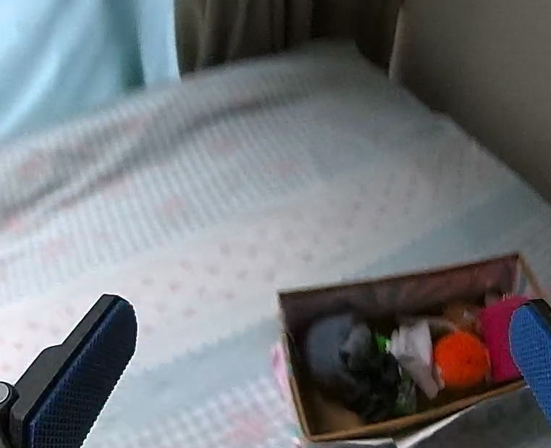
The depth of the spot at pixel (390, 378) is 47 cm.
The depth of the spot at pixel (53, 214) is 69 cm.
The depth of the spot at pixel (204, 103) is 83 cm.
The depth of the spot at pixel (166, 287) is 62 cm.
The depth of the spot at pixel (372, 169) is 78 cm.
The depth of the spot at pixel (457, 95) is 91 cm.
